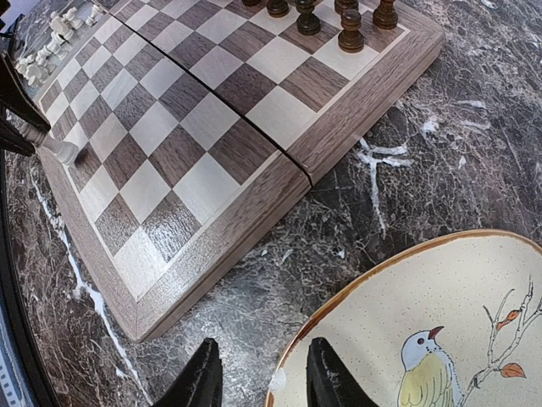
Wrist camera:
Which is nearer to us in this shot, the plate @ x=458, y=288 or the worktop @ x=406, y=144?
the plate
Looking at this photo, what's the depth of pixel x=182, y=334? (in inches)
6.7 inches
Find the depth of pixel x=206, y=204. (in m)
0.156 meters
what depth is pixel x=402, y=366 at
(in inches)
5.0 inches
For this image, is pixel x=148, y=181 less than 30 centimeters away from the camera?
yes
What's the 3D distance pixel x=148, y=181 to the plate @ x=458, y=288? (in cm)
18.9 centimeters
